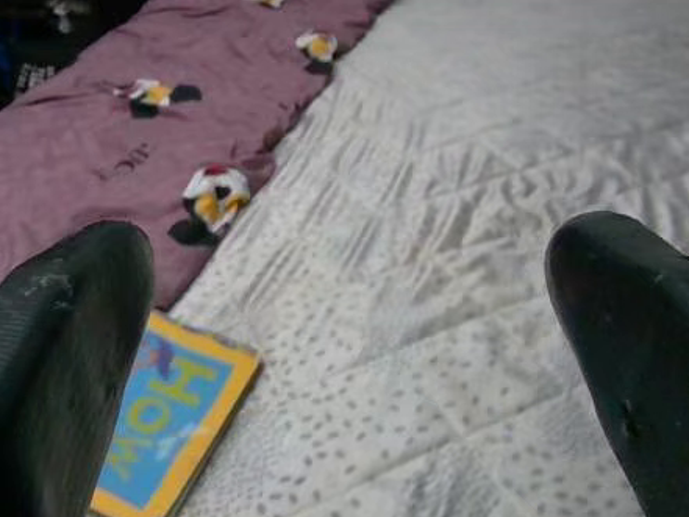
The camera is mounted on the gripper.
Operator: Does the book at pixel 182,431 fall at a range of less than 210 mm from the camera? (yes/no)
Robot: No
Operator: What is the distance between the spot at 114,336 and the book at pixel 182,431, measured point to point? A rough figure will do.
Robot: 436 mm
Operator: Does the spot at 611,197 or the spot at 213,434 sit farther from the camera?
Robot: The spot at 611,197
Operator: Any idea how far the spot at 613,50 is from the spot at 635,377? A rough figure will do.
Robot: 1125 mm
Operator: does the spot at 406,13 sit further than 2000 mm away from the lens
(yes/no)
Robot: No
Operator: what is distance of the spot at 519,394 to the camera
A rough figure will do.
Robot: 519 mm
